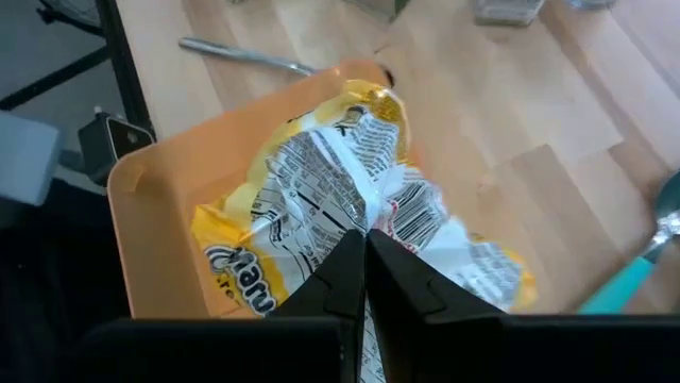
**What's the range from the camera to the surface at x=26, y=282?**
47.4 centimeters

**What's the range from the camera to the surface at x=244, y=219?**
11.9 centimeters

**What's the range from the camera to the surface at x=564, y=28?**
25.1 centimeters

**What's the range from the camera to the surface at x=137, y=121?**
30.2 centimeters

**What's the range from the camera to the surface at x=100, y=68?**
135.7 centimeters

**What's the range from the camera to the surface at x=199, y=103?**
29.6 centimeters

